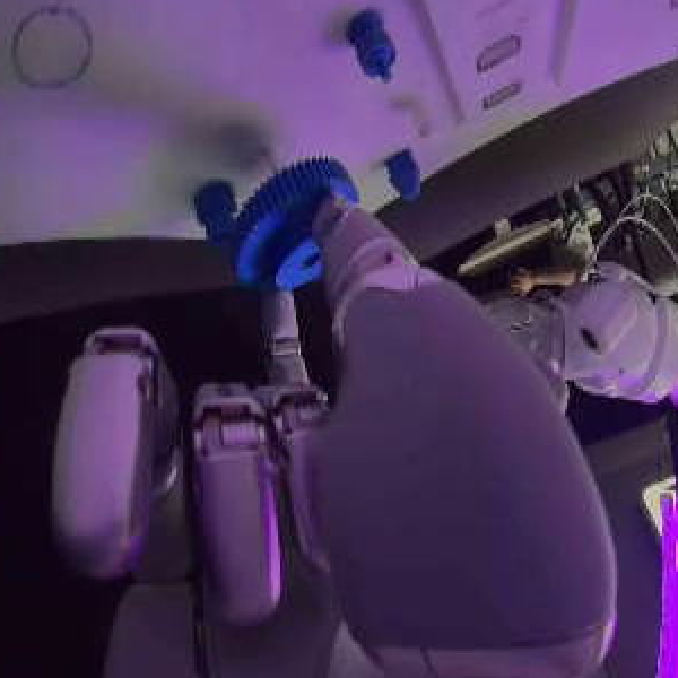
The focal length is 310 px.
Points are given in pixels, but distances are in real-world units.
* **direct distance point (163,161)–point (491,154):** 25.2cm.
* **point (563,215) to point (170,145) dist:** 164.4cm.
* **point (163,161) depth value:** 11.1cm.
